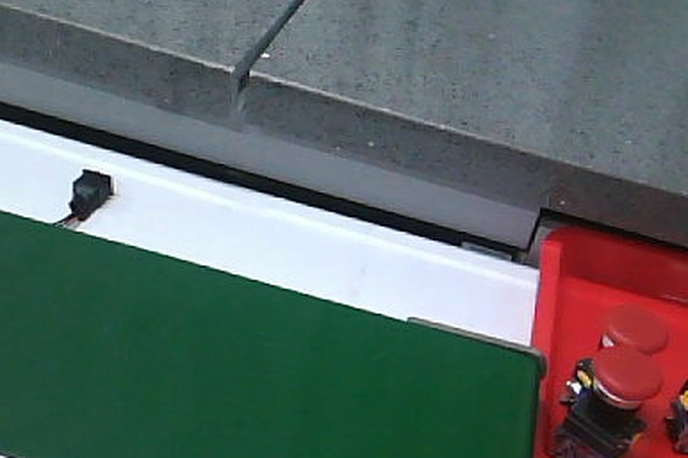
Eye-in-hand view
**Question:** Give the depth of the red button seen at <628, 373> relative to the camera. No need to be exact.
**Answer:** 0.46 m.

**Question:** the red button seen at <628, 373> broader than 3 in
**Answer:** No.

